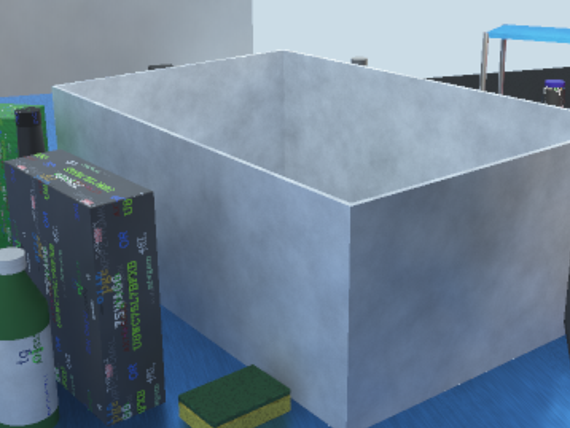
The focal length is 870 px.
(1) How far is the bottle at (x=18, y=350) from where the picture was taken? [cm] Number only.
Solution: 75.2
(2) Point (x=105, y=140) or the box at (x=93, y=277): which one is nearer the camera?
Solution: box at (x=93, y=277)
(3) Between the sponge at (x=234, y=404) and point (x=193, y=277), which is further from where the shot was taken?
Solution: point (x=193, y=277)
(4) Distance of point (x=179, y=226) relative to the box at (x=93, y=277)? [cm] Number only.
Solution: 21.4
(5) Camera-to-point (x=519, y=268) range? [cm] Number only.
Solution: 88.7
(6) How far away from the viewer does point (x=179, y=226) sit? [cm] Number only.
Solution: 95.6
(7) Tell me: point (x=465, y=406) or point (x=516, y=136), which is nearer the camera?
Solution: point (x=465, y=406)
